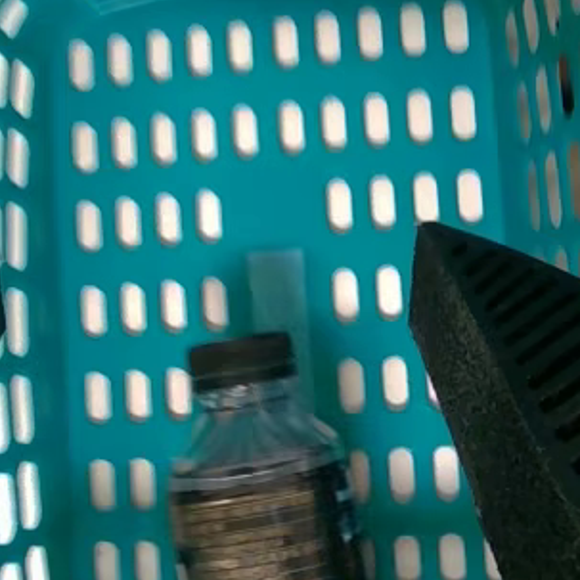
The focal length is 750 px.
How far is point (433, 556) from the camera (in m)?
0.31
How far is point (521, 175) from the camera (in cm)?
29.5
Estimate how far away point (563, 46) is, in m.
0.25
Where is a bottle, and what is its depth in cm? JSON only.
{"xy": [263, 569], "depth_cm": 24.2}
